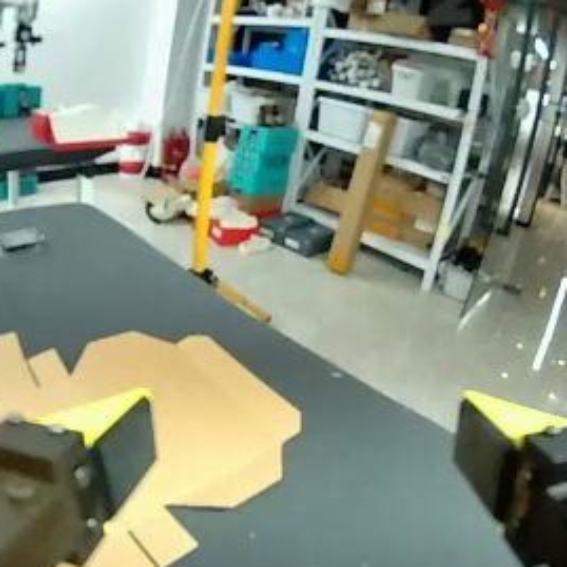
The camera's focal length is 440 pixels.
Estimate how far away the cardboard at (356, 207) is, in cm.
257.9
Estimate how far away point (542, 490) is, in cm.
6.2
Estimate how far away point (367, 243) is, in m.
2.793
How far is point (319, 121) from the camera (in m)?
2.962
